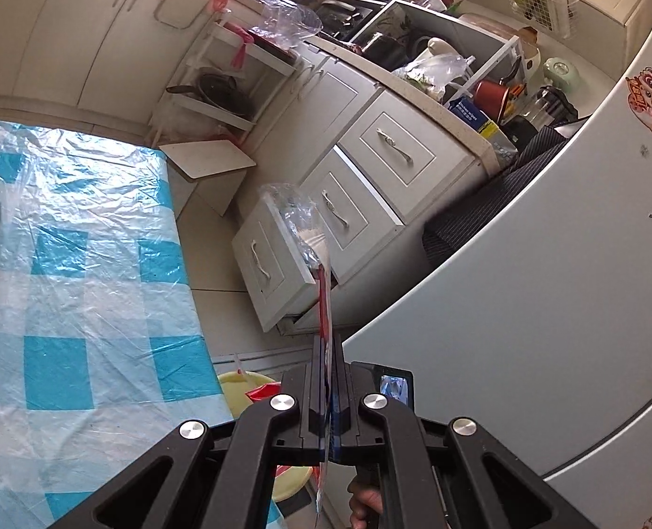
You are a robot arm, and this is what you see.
[INFO] depth to the spot at pixel [284, 58] (centimeters): 86.7
[INFO] the spot at pixel [149, 136] minus the spot at pixel [415, 442] depth (centimeters): 84.2
[INFO] the spot at pixel [284, 58] → the spot at pixel [149, 136] length (centimeters): 59.8
[INFO] depth at the spot at pixel [557, 333] (centimeters): 29.2
[INFO] the spot at pixel [308, 419] depth value (centimeters): 7.5
[INFO] estimated 3D distance, the spot at pixel [557, 333] to the spot at pixel [491, 117] (centimeters): 68.3
[INFO] deeper of the spot at pixel [509, 233] and the spot at pixel [491, 117]: spot at pixel [491, 117]
[INFO] Distance (the spot at pixel [415, 442], the spot at pixel [308, 419]) (centimeters): 3.1
